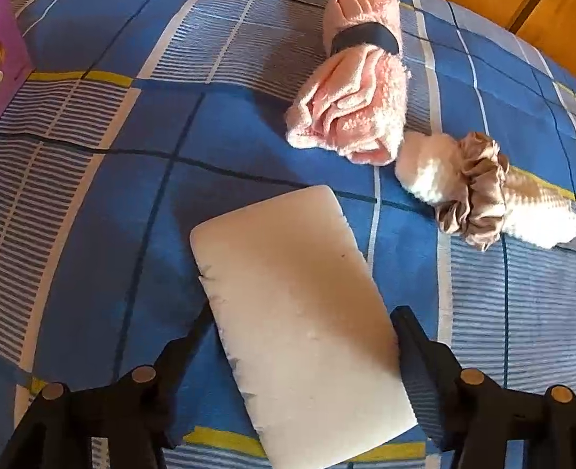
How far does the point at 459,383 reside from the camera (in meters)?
0.07

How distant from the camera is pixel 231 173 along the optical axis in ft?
0.46

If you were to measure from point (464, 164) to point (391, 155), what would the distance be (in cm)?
3.4

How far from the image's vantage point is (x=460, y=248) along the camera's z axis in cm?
14.8

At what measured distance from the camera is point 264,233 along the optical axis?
114mm

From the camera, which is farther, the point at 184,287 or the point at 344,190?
the point at 344,190

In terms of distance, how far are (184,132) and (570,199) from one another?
0.867ft

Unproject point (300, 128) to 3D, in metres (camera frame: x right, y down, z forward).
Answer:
(0.005, -0.046, 0.137)

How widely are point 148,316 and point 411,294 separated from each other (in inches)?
4.26

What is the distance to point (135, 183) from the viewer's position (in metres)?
0.13

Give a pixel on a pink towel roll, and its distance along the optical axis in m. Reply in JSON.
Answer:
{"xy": [357, 85], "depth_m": 0.120}

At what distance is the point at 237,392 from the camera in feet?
0.36

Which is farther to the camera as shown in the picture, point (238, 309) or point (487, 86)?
point (487, 86)

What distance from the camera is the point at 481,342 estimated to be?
0.431 ft

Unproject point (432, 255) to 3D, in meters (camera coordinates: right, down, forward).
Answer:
(0.067, 0.010, 0.143)

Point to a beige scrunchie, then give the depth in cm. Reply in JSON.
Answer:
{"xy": [475, 192], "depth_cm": 12.4}

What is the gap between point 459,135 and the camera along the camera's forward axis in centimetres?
17.5

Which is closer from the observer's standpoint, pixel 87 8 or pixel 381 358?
pixel 381 358

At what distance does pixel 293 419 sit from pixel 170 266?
0.07 m
